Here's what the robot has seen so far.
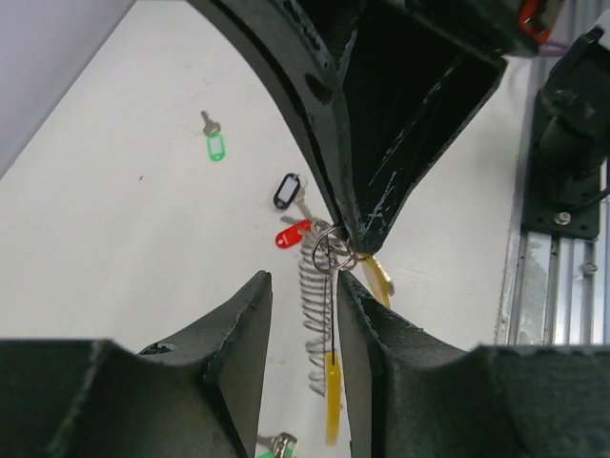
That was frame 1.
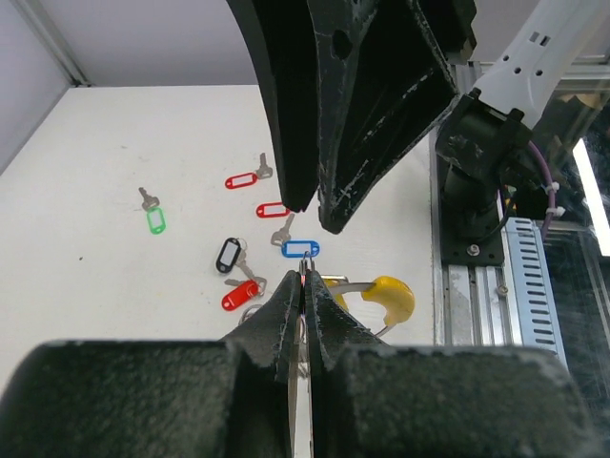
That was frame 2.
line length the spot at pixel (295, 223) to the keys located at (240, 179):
120 millimetres
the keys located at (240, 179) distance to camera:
554 millimetres
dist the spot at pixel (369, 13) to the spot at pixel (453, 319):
362 millimetres
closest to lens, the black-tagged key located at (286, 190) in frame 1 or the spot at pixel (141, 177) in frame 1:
the black-tagged key located at (286, 190) in frame 1
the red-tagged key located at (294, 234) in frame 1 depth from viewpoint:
432 millimetres
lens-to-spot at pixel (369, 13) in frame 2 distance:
114 millimetres
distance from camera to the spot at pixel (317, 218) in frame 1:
438 millimetres
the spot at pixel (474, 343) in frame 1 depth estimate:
351 millimetres
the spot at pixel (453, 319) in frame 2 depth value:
406 millimetres
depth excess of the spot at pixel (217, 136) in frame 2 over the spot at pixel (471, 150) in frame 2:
242 millimetres
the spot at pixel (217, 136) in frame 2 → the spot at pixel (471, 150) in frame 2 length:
401 millimetres
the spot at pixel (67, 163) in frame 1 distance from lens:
555 millimetres
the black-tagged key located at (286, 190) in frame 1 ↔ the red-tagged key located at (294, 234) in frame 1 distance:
56 millimetres
